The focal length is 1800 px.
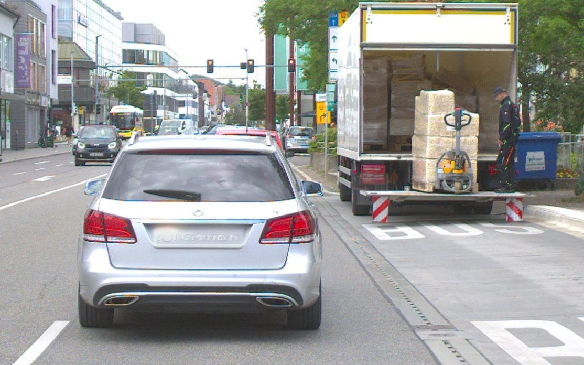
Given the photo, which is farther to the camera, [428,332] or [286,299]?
[428,332]

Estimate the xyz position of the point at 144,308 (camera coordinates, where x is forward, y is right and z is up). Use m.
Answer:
(12.37, -1.02, -0.86)

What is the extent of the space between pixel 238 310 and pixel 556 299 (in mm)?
4720

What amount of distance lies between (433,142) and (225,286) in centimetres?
1619

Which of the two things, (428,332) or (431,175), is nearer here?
(428,332)

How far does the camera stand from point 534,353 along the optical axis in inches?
493

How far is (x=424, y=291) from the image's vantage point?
17.1 meters

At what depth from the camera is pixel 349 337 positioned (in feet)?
44.3

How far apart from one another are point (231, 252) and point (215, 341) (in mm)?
1013

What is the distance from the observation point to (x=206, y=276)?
1232cm

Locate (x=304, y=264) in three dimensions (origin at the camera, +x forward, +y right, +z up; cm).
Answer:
(1242, 8, -56)

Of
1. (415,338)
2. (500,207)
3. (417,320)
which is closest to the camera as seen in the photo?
(415,338)

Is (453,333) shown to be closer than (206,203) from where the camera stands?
No

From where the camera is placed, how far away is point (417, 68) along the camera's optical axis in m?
34.7

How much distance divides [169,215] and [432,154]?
1630cm

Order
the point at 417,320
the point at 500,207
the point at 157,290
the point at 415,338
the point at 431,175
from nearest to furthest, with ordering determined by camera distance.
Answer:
the point at 157,290, the point at 415,338, the point at 417,320, the point at 431,175, the point at 500,207

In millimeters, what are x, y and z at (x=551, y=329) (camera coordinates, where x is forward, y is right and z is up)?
(13945, 2003, -1126)

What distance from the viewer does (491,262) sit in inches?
799

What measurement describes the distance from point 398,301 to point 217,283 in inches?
163

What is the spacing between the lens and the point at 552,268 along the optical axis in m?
19.1

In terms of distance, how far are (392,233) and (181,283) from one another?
46.7ft

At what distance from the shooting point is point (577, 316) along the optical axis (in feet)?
48.3

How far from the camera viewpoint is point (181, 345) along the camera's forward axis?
1292 cm
